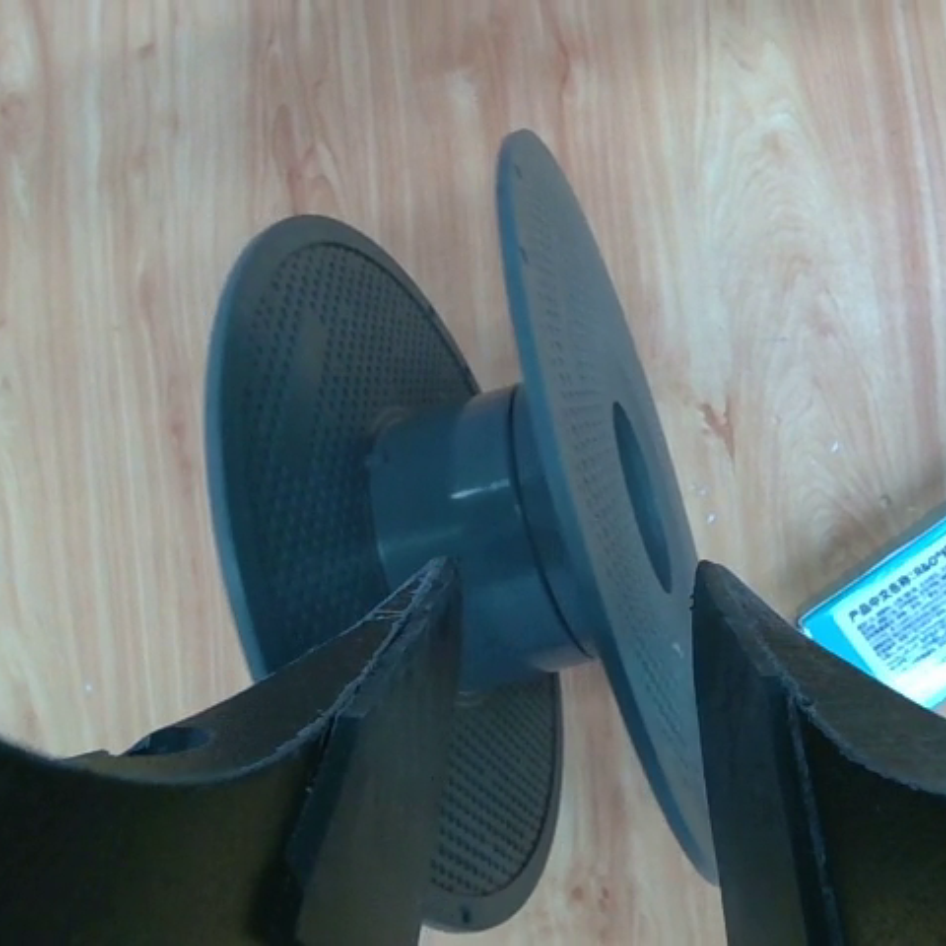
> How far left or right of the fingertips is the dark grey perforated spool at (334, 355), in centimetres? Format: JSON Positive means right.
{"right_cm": -6}
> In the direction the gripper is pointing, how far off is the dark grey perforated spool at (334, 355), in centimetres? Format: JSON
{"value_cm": 8}
